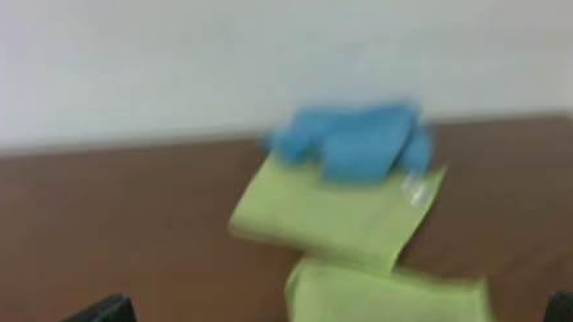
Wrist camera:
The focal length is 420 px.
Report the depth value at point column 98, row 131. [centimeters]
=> Point column 98, row 131 sits about 63.4 cm away.
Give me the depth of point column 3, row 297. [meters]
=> Depth: 0.367 m.
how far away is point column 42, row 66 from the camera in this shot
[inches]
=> Looks like 23.2 in.
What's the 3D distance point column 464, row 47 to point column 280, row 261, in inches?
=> Approximately 17.2 in.
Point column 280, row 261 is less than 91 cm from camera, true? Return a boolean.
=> true
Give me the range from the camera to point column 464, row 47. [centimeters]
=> 60.7 cm.
